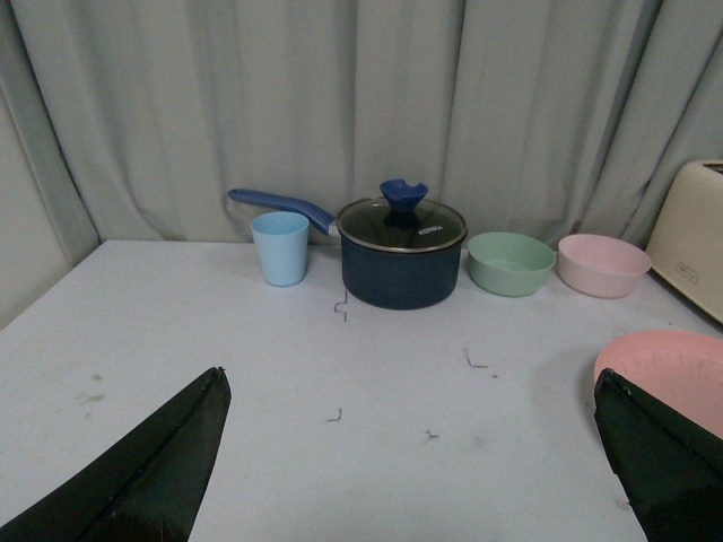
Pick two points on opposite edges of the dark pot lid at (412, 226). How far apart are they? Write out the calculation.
Real size ≈ 16.5 cm
Edges: (337, 222), (465, 229)
Size in pixels = √((465 - 337)² + (229 - 222)²) = 128 px
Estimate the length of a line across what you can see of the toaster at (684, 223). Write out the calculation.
Real size ≈ 17.7 cm
Edges: (684, 165), (684, 296)
Size in pixels = 296 - 165 = 131 px
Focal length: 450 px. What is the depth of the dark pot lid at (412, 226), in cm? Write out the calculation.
Depth = focal length × real size / size in pixels = 450 × 16.5 / 128 = 58.0 cm
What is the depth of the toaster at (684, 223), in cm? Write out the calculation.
Depth = focal length × real size / size in pixels = 450 × 17.7 / 131 = 60.8 cm
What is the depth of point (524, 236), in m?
0.67
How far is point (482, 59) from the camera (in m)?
0.54
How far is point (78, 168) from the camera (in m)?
0.64
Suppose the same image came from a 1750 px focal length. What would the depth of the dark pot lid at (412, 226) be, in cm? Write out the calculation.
Depth = focal length × real size / size in pixels = 1750 × 16.5 / 128 = 225.6 cm
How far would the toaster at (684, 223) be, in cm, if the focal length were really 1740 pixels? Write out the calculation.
Depth = focal length × real size / size in pixels = 1740 × 17.7 / 131 = 235.1 cm
